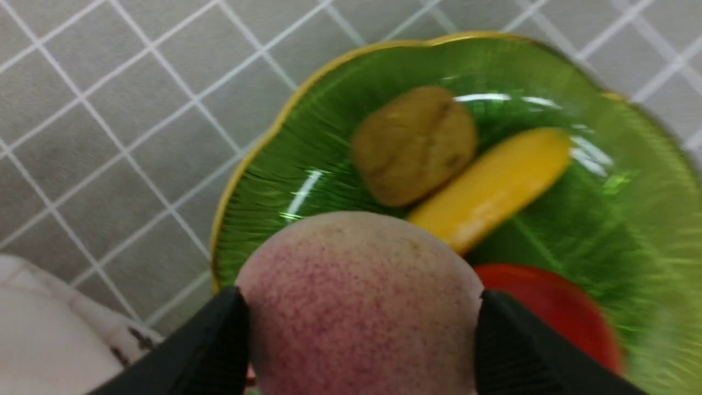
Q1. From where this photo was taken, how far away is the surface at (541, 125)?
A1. Roughly 275 millimetres.

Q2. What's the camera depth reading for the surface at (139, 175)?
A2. Roughly 277 millimetres.

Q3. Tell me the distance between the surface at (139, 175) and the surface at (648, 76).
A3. Roughly 302 millimetres.

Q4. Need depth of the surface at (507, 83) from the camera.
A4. Roughly 267 millimetres.

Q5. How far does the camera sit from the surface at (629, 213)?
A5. Roughly 264 millimetres.

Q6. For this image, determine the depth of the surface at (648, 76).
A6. Roughly 298 millimetres.

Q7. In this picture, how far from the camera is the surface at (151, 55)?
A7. Roughly 290 millimetres.

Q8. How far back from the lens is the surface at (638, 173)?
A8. Roughly 262 millimetres.

